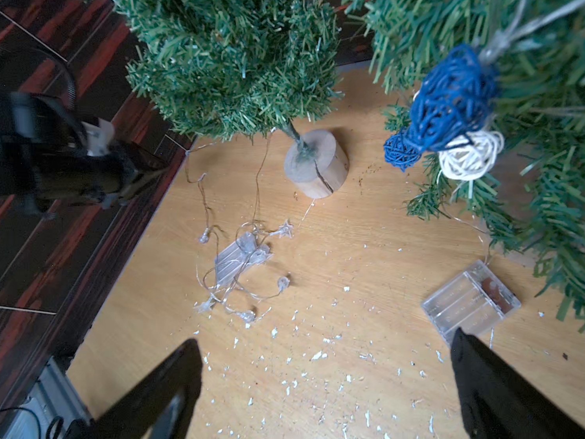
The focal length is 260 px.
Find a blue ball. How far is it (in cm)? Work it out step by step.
Position in the image: (451, 108)
Endpoints: (421, 86), (484, 121)
Apparent span = sqrt((484 - 421)^2 + (121 - 86)^2) = 72 px
True span ≈ 2.2 cm
Depth = focal length * true span / apparent span = 260 * 2.2 / 72 = 7.9 cm
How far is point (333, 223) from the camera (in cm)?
39.8
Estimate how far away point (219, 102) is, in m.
0.263
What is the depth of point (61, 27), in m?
0.552
